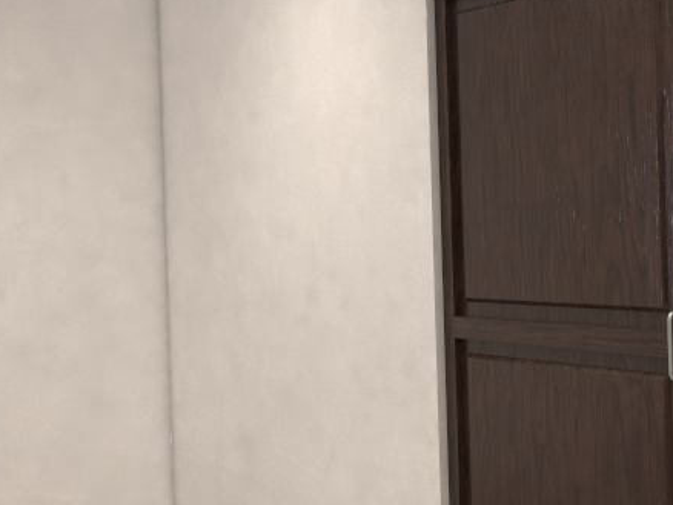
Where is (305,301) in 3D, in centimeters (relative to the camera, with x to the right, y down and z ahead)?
(-12, 20, 546)

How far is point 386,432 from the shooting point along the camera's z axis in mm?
5000

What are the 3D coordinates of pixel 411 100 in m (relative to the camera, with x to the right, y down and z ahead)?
(0.26, -0.54, 4.78)

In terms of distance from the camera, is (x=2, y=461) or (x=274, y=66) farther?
(x=2, y=461)

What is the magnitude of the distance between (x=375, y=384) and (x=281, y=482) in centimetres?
87

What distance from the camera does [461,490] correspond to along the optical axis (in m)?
4.70

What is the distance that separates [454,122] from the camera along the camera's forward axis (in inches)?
184

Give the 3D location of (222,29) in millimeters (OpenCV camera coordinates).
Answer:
(-499, -975, 5978)

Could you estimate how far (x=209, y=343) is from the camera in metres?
6.19

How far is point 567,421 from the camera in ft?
13.8

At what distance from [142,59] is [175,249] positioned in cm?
92

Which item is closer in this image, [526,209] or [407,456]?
[526,209]

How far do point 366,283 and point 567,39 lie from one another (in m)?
1.35

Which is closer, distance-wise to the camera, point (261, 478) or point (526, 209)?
point (526, 209)

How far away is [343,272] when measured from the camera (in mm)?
5206

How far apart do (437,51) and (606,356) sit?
128 cm

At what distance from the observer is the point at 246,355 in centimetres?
590

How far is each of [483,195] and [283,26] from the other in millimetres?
1413

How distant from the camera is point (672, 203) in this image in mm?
3790

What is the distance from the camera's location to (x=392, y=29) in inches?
192

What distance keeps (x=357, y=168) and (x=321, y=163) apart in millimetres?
254

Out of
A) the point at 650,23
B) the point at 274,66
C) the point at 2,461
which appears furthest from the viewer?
the point at 2,461

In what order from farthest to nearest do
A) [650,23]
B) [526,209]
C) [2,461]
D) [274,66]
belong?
[2,461] → [274,66] → [526,209] → [650,23]
